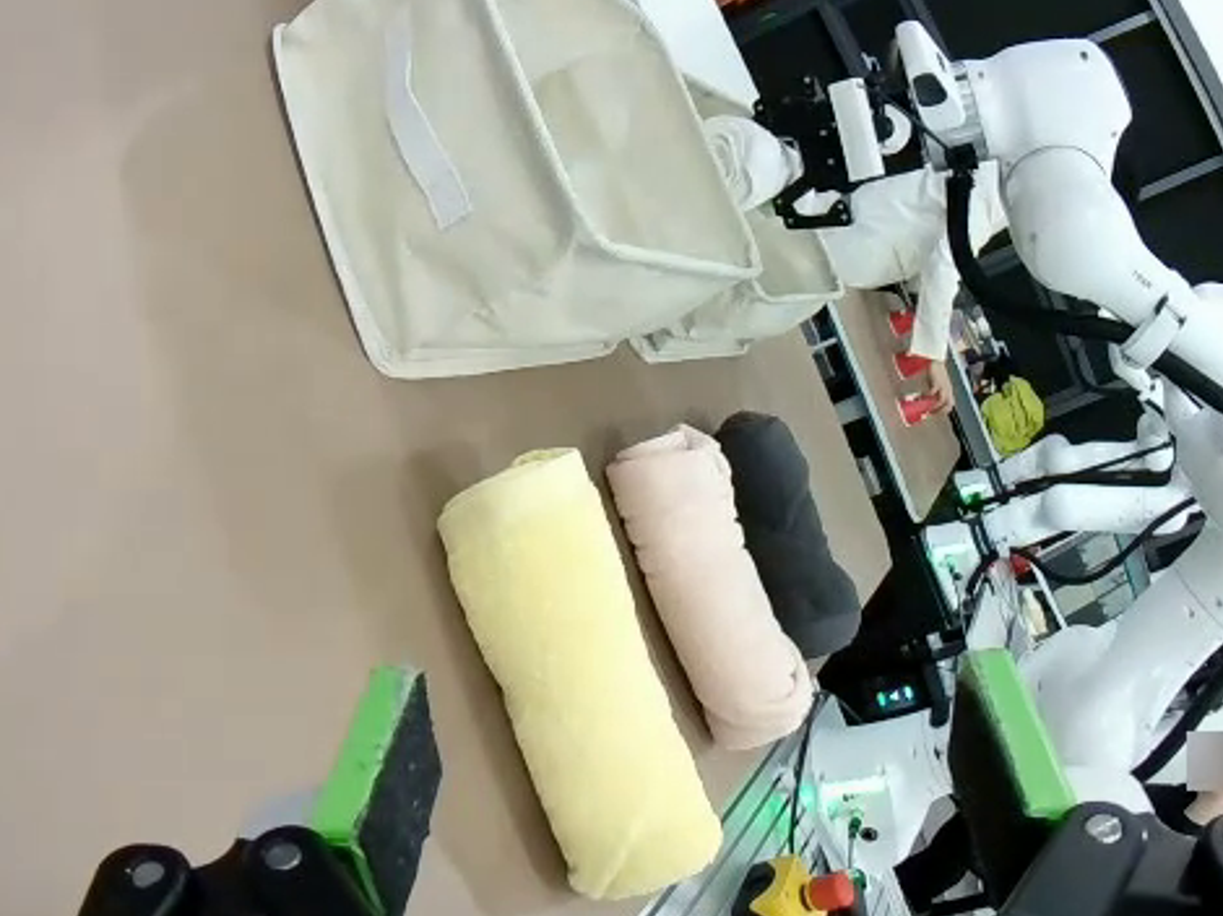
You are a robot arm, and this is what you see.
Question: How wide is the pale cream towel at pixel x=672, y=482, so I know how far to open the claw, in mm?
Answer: approximately 68mm

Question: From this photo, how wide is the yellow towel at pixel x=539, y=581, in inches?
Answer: approximately 2.9in

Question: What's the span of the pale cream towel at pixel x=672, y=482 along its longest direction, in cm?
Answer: approximately 21.2cm

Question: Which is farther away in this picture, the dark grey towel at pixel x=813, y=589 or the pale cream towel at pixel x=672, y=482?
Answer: the dark grey towel

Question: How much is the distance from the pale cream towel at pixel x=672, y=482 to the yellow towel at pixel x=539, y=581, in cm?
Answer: approximately 18.3cm

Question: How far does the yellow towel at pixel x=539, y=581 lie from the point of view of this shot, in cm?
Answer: approximately 42.7cm

